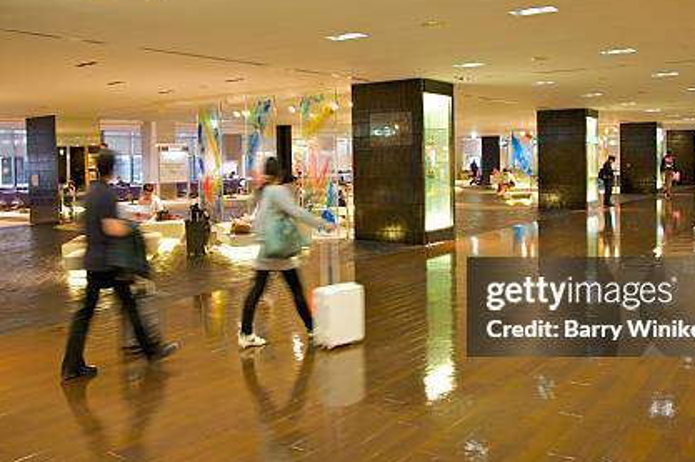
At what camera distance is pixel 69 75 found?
38.8ft

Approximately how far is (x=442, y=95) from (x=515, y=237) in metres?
3.22

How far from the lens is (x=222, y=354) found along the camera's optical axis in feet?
19.2

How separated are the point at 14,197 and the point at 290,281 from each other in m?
25.8

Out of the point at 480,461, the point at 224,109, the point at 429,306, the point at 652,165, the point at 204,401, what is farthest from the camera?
the point at 652,165

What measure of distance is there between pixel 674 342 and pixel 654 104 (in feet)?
49.6

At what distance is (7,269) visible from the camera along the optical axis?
441 inches

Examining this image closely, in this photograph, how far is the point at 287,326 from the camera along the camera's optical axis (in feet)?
22.2

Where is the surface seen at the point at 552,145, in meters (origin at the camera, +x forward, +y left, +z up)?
(20.90, -6.34, 2.63)

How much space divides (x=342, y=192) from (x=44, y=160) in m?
9.95

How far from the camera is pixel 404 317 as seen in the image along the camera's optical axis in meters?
7.04

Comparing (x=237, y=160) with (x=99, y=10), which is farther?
(x=237, y=160)

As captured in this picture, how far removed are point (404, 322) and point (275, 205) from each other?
1.92 m

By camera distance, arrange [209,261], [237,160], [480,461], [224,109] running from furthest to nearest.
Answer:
[237,160]
[224,109]
[209,261]
[480,461]

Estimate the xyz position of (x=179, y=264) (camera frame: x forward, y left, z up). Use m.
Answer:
(11.08, 2.67, -0.52)

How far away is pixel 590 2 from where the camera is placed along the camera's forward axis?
6.56m

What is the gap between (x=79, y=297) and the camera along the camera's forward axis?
8530 mm

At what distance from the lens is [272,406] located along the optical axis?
15.0ft

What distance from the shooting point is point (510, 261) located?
34.8ft

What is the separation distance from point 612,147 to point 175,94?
1411 inches

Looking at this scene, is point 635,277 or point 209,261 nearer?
point 635,277

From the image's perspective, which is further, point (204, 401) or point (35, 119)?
point (35, 119)

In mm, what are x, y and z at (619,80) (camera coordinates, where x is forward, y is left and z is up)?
(13254, -5379, 2967)
